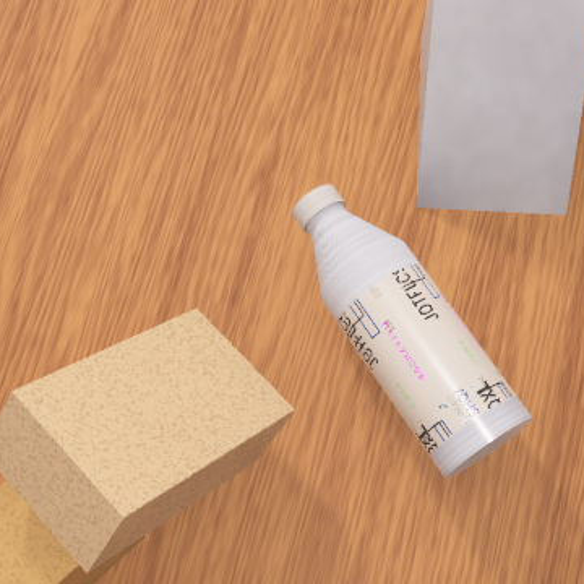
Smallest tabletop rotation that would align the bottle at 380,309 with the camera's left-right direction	57 degrees
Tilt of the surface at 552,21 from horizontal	47 degrees
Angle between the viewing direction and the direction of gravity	20 degrees
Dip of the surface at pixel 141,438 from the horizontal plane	41 degrees
